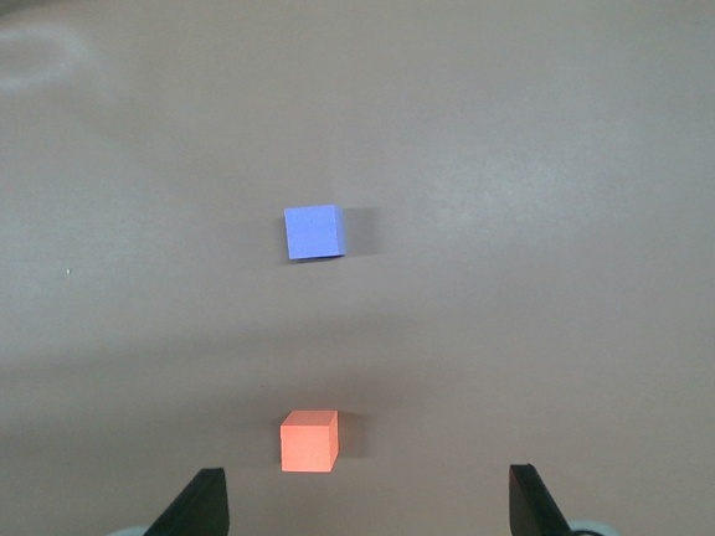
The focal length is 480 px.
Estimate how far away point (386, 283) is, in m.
0.628
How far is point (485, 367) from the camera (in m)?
0.636
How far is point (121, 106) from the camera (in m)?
0.615
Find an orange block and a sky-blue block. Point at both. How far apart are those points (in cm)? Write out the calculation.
Orange block: pixel (310, 431), depth ≈ 59.5 cm
Sky-blue block: pixel (315, 228), depth ≈ 56.3 cm
Difference in the image plane ≈ 24.6 cm
Depth difference = 59.5 - 56.3 = 3.2 cm
Straight-line distance = √(difference in the image plane² + depth difference²) = √(24.6² + 3.2²) = 24.8 cm
